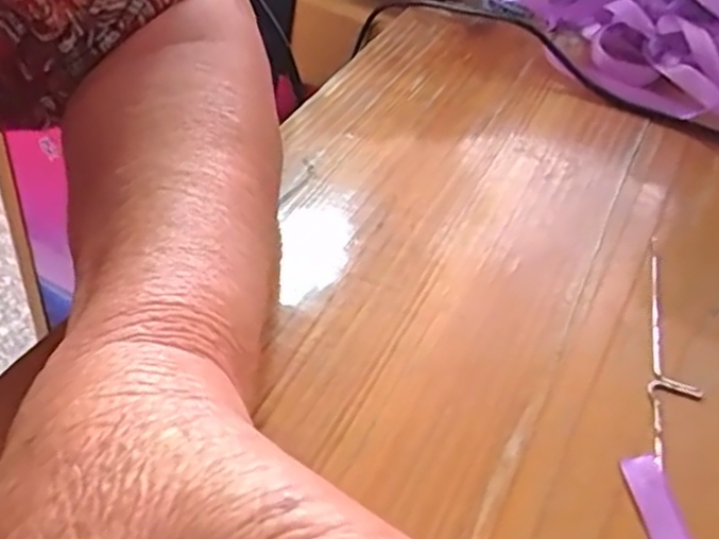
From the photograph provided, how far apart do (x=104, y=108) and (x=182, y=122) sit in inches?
1.43

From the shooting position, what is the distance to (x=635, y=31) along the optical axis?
395 mm

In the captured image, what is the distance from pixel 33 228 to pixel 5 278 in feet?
1.50

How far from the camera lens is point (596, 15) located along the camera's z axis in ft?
1.37

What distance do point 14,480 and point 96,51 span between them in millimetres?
175

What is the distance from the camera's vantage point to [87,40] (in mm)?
235

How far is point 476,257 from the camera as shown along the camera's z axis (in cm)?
27.4

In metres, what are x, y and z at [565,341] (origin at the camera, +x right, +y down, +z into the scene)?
(0.068, 0.024, 0.250)

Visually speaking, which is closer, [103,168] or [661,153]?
[103,168]

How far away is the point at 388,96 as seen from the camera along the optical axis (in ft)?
1.18

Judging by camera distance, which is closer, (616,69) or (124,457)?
(124,457)

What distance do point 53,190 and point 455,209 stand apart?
2.050 ft

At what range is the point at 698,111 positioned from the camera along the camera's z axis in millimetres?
365

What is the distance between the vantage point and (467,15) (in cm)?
41.5

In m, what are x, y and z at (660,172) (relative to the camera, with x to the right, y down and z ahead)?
(0.130, -0.042, 0.333)

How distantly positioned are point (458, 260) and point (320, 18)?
0.948ft

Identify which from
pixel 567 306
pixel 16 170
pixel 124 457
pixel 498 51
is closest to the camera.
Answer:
pixel 124 457

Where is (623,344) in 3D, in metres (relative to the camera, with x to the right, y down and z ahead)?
(0.087, 0.025, 0.251)

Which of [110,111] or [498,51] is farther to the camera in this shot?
[498,51]

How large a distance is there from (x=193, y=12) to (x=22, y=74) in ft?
0.19

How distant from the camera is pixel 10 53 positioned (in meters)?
0.23

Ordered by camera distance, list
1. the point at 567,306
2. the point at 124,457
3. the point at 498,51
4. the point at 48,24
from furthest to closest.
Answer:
the point at 498,51, the point at 567,306, the point at 48,24, the point at 124,457

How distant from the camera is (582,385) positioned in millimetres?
237
